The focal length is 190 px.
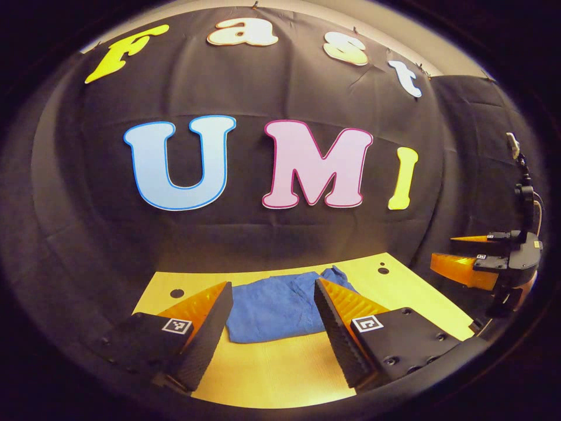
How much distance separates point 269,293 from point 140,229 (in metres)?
0.560

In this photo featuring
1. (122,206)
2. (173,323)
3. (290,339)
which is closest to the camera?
(173,323)

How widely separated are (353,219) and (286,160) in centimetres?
38.4

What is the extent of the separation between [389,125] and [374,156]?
17.3 cm

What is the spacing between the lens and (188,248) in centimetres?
64.1

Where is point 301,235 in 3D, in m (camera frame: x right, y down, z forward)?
(0.080, 0.110, 0.707)

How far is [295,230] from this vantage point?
694 millimetres

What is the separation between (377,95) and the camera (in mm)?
522

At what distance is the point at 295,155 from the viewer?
583 mm

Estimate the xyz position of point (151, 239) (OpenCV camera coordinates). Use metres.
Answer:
(-0.505, 0.127, 0.601)

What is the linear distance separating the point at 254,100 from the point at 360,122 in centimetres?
37.7

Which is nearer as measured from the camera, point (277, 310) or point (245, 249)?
point (277, 310)

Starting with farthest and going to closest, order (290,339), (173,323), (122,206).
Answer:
(122,206) → (290,339) → (173,323)

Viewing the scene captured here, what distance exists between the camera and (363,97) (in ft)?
1.701

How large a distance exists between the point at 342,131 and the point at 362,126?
89mm

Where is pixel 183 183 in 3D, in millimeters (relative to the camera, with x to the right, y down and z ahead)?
(-314, -103, 546)

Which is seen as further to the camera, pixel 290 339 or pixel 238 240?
pixel 238 240

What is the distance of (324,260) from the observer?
77.4 cm

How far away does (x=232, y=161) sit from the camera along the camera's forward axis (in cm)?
56.5

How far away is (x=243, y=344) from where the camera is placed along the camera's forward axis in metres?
0.358

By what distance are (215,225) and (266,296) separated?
1.073 ft

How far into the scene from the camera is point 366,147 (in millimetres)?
610

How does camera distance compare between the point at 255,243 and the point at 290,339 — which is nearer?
the point at 290,339
